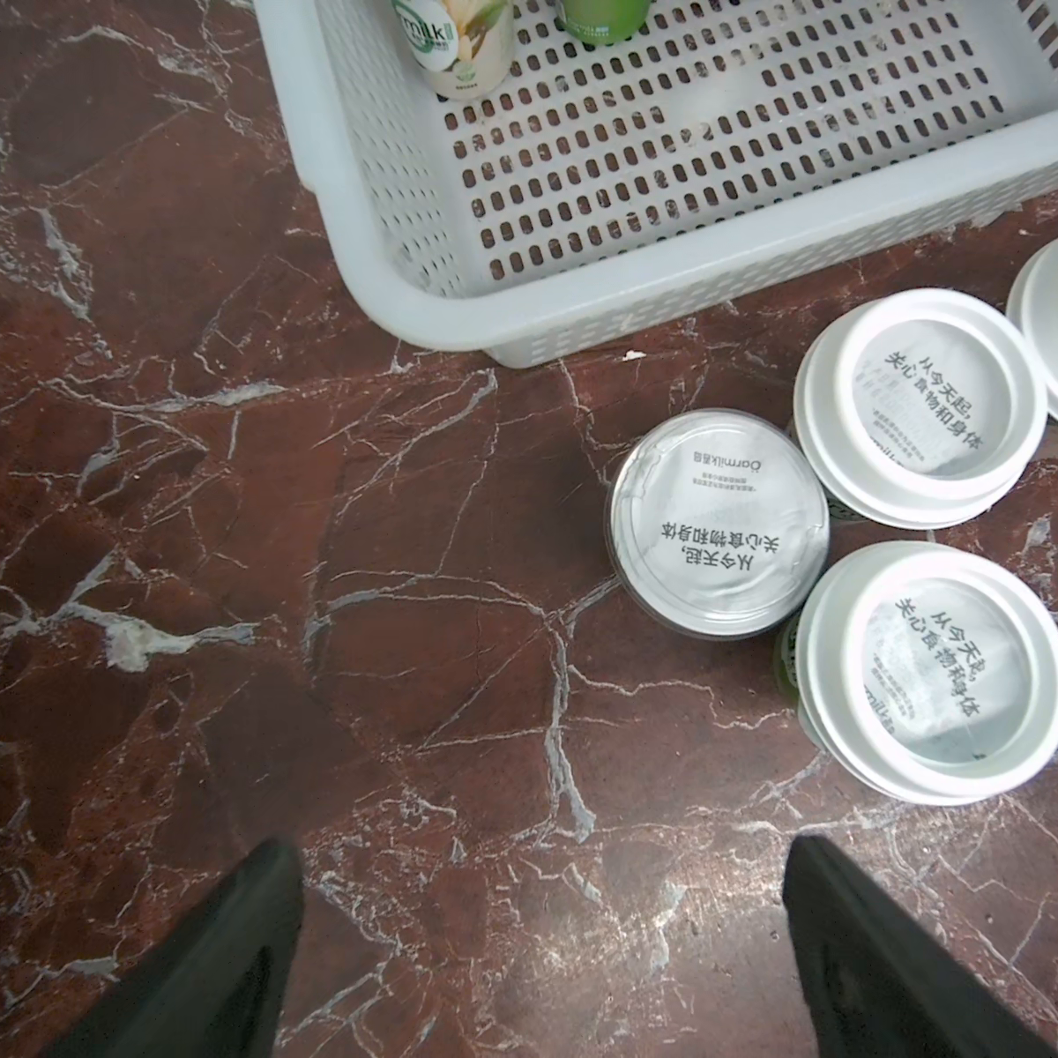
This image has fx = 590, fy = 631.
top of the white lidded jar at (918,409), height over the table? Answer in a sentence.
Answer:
It reaches 0.080 m.
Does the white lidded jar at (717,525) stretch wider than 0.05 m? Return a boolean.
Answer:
true
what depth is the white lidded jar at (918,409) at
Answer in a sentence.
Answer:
I'd estimate 0.190 m.
